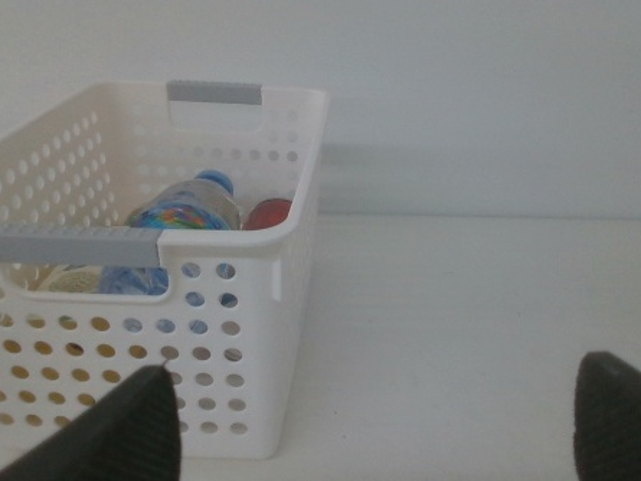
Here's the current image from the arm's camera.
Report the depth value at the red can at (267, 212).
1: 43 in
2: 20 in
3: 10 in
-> 2
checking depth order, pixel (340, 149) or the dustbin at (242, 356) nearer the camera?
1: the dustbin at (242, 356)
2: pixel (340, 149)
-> 1
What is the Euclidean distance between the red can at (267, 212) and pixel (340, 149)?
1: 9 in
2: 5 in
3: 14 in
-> 2
